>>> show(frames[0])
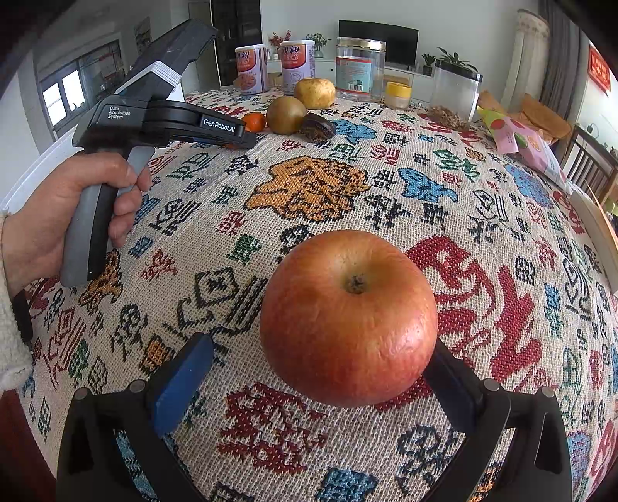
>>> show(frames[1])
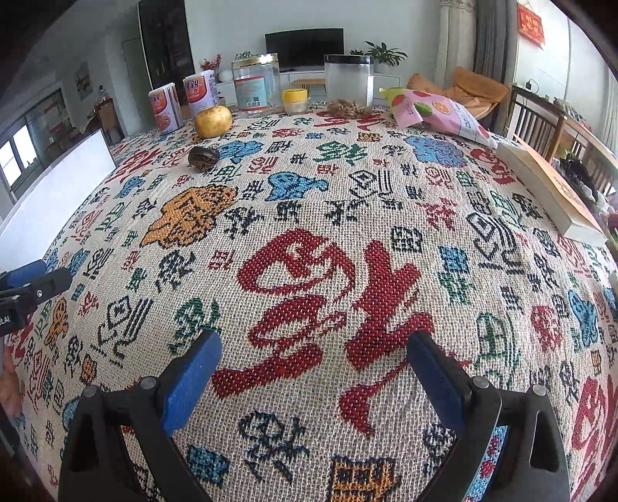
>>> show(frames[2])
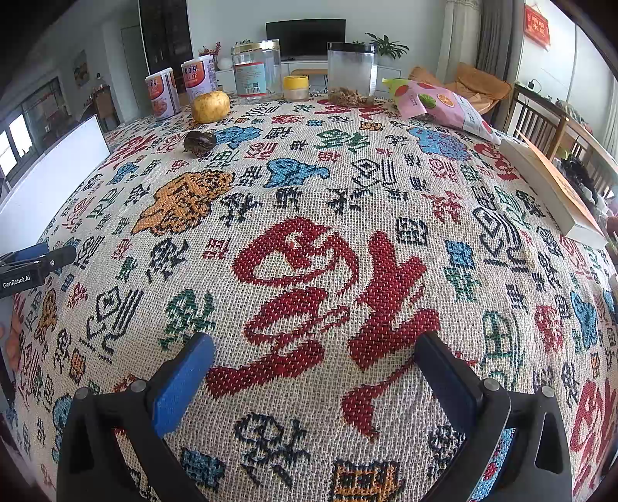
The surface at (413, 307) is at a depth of twelve centimetres.
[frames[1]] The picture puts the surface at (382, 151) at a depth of twenty-six centimetres.
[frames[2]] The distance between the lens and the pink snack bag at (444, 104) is twenty-six centimetres.
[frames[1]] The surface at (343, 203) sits seventeen centimetres from the camera.
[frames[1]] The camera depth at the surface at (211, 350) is ten centimetres.
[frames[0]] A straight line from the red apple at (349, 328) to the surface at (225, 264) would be ten centimetres long.
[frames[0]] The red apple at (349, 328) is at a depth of six centimetres.
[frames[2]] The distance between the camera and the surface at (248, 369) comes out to ten centimetres.
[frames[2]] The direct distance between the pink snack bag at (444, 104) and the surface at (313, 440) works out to forty-two centimetres.
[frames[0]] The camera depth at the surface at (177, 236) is fifteen centimetres.
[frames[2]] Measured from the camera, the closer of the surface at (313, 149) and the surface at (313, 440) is the surface at (313, 440).
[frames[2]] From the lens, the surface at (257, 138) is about twenty-five centimetres away.
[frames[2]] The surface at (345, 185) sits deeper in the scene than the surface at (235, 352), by eight centimetres.
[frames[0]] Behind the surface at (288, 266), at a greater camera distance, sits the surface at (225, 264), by six centimetres.
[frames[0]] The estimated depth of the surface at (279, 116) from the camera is twenty-two centimetres.
